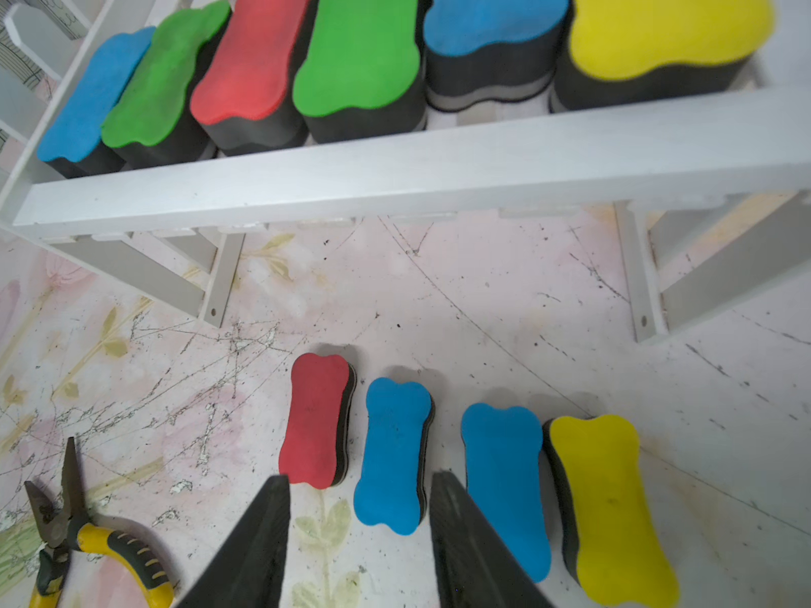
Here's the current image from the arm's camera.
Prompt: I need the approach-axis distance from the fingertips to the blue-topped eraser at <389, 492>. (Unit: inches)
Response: 2.2 in.

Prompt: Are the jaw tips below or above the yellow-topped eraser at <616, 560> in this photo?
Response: Above.

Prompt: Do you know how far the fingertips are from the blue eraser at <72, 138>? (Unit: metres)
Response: 0.164 m.

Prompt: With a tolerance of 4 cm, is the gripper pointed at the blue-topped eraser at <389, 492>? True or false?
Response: False.

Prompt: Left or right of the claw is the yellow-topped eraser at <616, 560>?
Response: Right.

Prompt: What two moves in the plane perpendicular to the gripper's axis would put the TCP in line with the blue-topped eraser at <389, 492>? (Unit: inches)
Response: 0.7 in right / 3.1 in down.

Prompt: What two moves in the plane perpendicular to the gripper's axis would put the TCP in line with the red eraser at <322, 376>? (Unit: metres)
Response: 0.023 m left / 0.049 m down.

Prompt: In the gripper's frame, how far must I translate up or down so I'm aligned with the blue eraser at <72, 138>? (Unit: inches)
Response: 3.2 in up.

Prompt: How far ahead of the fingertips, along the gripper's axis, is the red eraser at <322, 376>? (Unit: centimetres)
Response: 10.9 cm.

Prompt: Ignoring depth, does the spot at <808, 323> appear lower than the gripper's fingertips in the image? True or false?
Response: False.

